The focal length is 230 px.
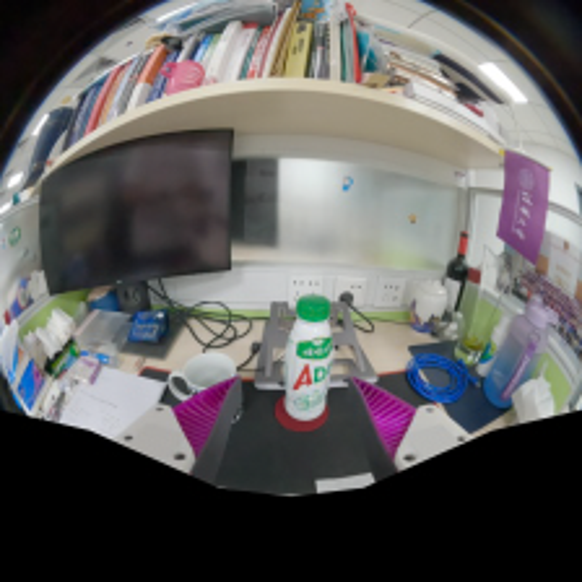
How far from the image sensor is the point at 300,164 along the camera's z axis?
19.12 inches

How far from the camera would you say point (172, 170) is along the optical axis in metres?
0.37

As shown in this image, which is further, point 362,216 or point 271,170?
point 362,216

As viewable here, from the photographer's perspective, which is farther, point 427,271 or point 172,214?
point 427,271

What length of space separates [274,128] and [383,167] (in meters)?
0.29

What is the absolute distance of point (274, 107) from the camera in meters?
0.28

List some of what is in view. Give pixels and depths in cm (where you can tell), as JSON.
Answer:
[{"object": "coiled blue cable", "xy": [437, 380]}, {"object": "small white bottle", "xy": [310, 365], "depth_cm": 26.4}, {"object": "dark monitor", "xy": [144, 209], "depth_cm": 38.0}, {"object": "black board", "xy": [300, 455], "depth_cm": 26.1}]

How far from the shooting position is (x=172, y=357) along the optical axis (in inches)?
17.41

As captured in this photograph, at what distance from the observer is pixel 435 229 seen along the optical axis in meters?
0.55

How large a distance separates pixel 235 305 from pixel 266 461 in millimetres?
422

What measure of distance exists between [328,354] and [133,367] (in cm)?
42.2

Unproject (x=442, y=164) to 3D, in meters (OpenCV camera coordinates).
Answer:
(0.427, -0.354, 0.458)

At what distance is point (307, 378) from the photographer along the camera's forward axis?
0.892ft

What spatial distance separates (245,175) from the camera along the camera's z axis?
19.34 inches

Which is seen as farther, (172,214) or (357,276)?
(357,276)

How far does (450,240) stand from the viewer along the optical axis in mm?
564

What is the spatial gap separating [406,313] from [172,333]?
0.66m

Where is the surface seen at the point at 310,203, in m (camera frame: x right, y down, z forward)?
(0.044, -0.210, 0.527)
